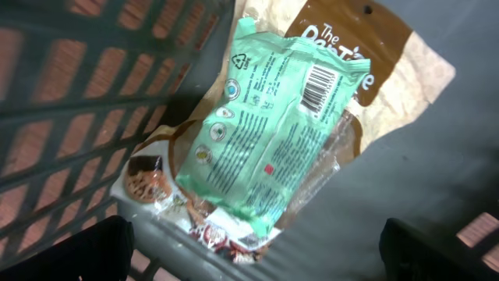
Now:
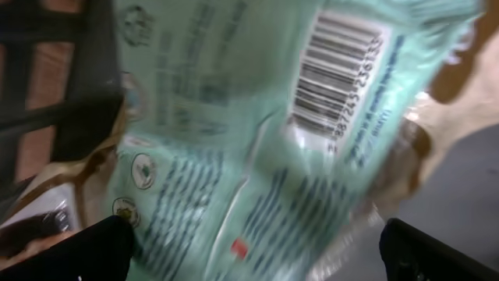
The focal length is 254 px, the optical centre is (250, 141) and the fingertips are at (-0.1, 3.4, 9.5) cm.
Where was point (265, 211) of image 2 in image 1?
[285, 147]
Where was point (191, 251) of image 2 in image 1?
[240, 175]
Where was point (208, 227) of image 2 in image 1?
[252, 160]
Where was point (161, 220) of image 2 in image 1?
[225, 158]
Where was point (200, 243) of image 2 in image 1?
[246, 170]
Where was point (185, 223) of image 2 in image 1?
[238, 159]
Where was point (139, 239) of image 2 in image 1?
[209, 170]
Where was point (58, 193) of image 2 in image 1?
[158, 145]
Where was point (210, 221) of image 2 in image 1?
[254, 157]
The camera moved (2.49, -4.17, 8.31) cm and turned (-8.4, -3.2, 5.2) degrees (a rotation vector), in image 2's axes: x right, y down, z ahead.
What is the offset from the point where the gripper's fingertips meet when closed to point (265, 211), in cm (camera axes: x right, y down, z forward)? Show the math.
Same point in image 1: (285, 147)
Lens distortion: small
Without the rotation = (285, 147) rotated by (8.4, 3.2, -5.2) degrees = (299, 106)
Parallax in y = 106 - 211 = -105 px
Pixels from centre = 106 - 141 = -35 px
Depth = (focal length · move down - pixels from centre · move ahead) / parallax = (254 · (-4.17) - (-35) · 8.31) / (-105) = (-1059.18 - (-290.85)) / (-105) = -768.33 / (-105) = 7.3 cm
Right of the camera = (x - centre x) · depth / focal length = (265 - 250) · 7.3 / 254 = 0.4 cm
Down from the camera = (y - centre y) · depth / focal length = (211 - 141) · 7.3 / 254 = 2.0 cm
From the fingertips = (right, down, depth) - fingertips = (0.4, 2.0, 7.3) - (-0.1, 3.4, 9.5) = (0.5, -1.4, -2.2) cm
Between the fingers? no
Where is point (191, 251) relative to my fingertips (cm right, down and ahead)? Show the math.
Same point in image 1: (240, 175)
Lens distortion: small
Without the rotation = (240, 175) rotated by (8.4, 3.2, -5.2) degrees = (256, 138)
Parallax in y = 138 - 251 = -113 px
Pixels from centre = 138 - 141 = -3 px
Depth = (focal length · move down - pixels from centre · move ahead) / parallax = (254 · (-4.17) - (-3) · 8.31) / (-113) = (-1059.18 - (-24.93)) / (-113) = -1034.25 / (-113) = 9.2 cm
Right of the camera = (x - centre x) · depth / focal length = (191 - 250) · 9.2 / 254 = -2.1 cm
Down from the camera = (y - centre y) · depth / focal length = (251 - 141) · 9.2 / 254 = 4.0 cm
From the fingertips = (right, down, depth) - fingertips = (-2.1, 4.0, 9.2) - (-0.1, 3.4, 9.5) = (-2.0, 0.6, -0.3) cm
Between the fingers? maybe
